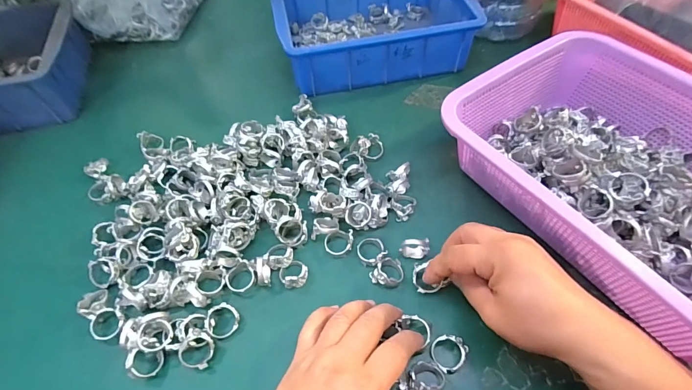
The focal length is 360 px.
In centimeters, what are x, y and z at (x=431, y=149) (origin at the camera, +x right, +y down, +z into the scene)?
(9.5, -5.1, 40.0)

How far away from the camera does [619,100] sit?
375 mm

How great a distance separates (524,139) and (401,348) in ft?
0.782

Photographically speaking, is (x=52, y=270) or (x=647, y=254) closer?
(x=647, y=254)

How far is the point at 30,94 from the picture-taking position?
40.4 centimetres

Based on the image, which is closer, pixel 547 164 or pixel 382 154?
pixel 547 164

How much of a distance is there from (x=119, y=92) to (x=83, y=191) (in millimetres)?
171

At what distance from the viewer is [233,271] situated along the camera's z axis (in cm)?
32.3

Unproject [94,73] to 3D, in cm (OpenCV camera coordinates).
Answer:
(-34.8, -16.8, 49.7)

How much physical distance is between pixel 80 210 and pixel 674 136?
1.938ft

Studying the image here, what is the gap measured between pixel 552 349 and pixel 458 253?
80mm

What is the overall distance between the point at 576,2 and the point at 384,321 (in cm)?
43.3

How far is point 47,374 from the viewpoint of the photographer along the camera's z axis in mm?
280

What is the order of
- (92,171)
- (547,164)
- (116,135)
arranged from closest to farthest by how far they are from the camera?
(547,164), (92,171), (116,135)

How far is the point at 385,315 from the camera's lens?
0.268m

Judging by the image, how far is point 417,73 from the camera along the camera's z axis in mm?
462

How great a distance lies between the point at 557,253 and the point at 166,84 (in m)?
0.511

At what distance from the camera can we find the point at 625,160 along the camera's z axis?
0.295m

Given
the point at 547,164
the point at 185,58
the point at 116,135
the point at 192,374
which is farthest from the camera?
the point at 185,58

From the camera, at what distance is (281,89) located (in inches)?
19.05

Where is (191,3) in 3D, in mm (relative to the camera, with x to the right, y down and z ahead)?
(-248, -308, 577)

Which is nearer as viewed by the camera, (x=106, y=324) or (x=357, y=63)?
(x=106, y=324)

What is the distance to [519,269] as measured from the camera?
23.1cm
